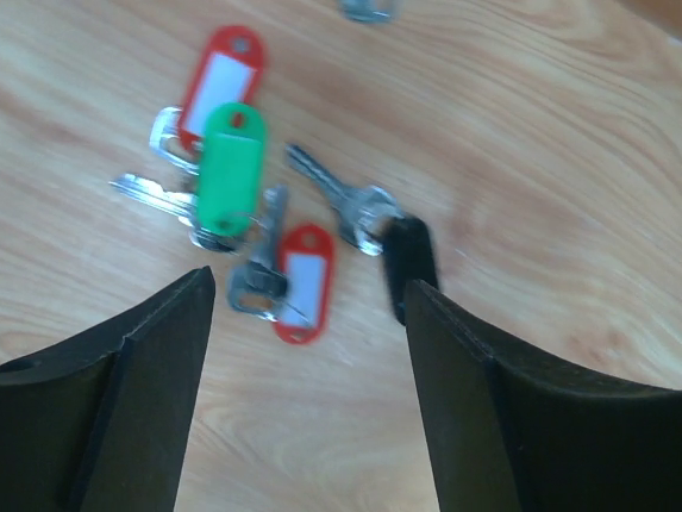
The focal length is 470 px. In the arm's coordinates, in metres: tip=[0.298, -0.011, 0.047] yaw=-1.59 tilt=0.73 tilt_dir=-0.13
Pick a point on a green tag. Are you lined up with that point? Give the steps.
Green tag: pixel (236, 130)
Spot straight below the gripper: (298, 264)
Gap right in the picture ≈ -0.024 m
Gap up in the picture ≈ 0.052 m
Picture right, in the arm's axes = (cos(yaw), sin(yaw)) = (cos(-1.59), sin(-1.59)) = (-0.019, -1.000)
Picture up, in the arm's axes = (-sin(yaw), cos(yaw)) = (1.000, -0.019)
Move = gap right × picture right + gap up × picture up = -0.024 × (-0.019, -1.000) + 0.052 × (1.000, -0.019) = (0.052, 0.023) m
Goal = tip + move = (0.298, -0.011) + (0.052, 0.023) = (0.350, 0.012) m
Length of the move = √(0.052² + 0.023²) = 0.057 m
Lined up (within 0.02 m)? 0.057 ≥ 0.02, so no
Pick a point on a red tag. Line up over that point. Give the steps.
Red tag: pixel (231, 64)
Spot straight below the gripper: (298, 264)
Gap right in the picture ≈ -0.026 m
Gap up in the picture ≈ 0.075 m
Picture right, in the arm's axes = (cos(yaw), sin(yaw)) = (cos(-1.59), sin(-1.59)) = (-0.019, -1.000)
Picture up, in the arm's axes = (-sin(yaw), cos(yaw)) = (1.000, -0.019)
Move = gap right × picture right + gap up × picture up = -0.026 × (-0.019, -1.000) + 0.075 × (1.000, -0.019) = (0.075, 0.025) m
Goal = tip + move = (0.298, -0.011) + (0.075, 0.025) = (0.373, 0.014) m
Length of the move = √(0.075² + 0.025²) = 0.079 m
Lined up already (within 0.02 m)? 0.079 ≥ 0.02, so no
